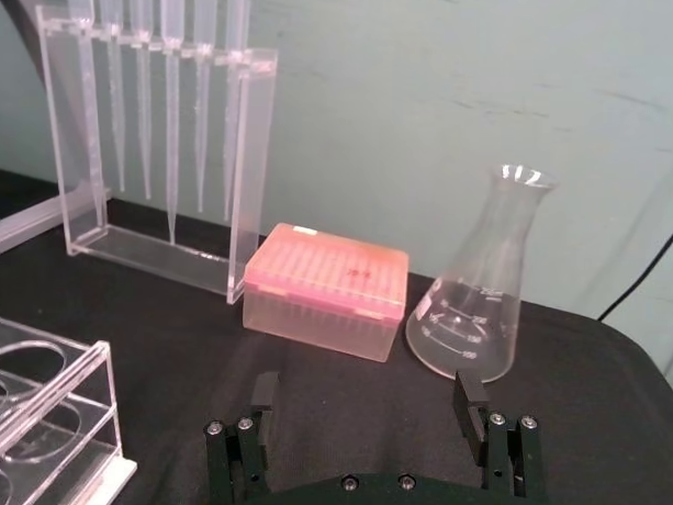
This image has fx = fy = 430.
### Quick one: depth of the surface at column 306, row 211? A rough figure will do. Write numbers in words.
seventy-nine centimetres

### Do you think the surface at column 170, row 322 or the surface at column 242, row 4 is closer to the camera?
the surface at column 242, row 4

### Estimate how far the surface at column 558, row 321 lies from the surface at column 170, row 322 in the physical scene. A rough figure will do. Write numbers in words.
thirty-six centimetres

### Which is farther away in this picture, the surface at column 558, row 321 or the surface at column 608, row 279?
the surface at column 608, row 279

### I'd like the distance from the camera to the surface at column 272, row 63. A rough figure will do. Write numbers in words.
thirty centimetres

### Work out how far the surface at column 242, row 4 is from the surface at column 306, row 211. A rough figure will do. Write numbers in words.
fifty-four centimetres

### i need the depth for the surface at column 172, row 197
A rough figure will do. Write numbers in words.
thirty-five centimetres

